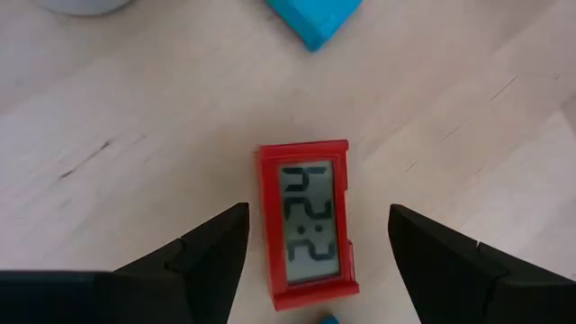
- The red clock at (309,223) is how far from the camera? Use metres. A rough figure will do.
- About 0.12 m.
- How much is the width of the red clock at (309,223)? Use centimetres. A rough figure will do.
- It measures about 3 cm.
